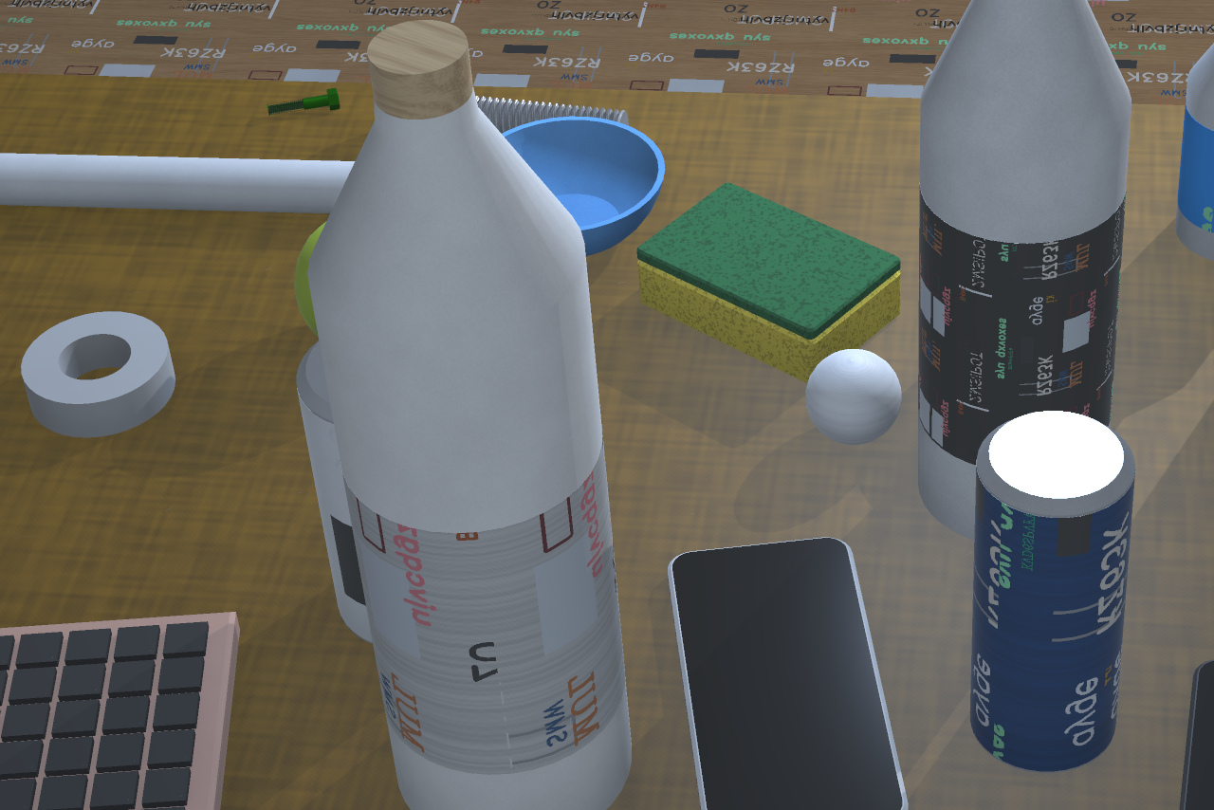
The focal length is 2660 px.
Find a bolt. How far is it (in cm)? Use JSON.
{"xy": [308, 102], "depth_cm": 132.8}
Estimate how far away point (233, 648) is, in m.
1.031
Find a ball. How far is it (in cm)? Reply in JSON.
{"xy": [853, 396], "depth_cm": 108.4}
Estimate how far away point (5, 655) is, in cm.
102.5
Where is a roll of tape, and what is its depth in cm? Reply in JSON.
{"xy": [105, 395], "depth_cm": 114.1}
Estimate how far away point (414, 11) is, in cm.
299.3
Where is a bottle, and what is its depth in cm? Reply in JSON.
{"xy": [471, 449], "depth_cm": 83.3}
